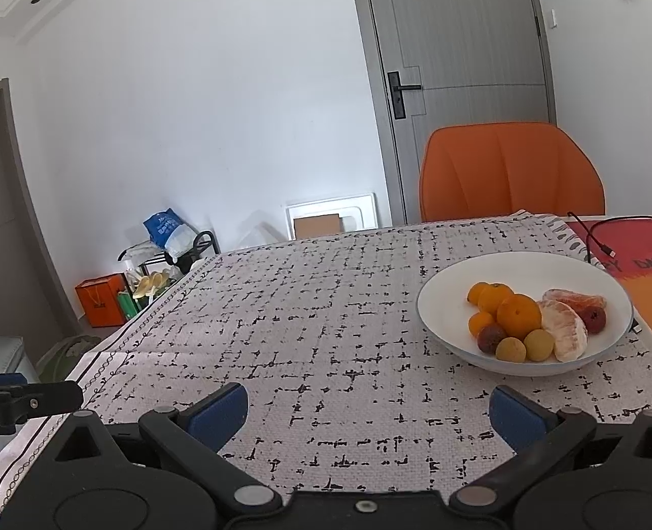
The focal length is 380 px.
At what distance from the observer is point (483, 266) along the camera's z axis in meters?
0.394

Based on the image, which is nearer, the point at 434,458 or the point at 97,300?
the point at 434,458

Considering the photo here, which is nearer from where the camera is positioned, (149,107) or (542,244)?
(542,244)

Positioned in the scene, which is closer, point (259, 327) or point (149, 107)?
point (259, 327)

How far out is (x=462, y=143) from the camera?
84.1 centimetres

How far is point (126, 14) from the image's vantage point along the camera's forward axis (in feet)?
5.541

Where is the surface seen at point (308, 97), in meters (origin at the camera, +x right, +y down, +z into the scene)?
(-0.100, -0.826, 1.741)

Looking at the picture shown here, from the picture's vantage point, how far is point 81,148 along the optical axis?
2070mm

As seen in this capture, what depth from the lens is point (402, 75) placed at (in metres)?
1.598

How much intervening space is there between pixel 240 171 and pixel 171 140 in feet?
1.574

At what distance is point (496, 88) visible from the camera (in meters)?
1.525

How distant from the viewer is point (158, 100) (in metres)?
1.883

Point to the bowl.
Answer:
(457,337)

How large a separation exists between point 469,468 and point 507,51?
1.851 m

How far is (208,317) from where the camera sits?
0.485 m

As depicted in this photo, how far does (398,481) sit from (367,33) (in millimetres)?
1827

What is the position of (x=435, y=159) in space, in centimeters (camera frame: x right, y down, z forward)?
(24.7, -24.6, 82.5)

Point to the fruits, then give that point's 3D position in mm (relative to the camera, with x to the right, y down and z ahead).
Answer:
(521, 314), at (164, 40, 287)

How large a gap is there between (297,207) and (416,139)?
70.0cm
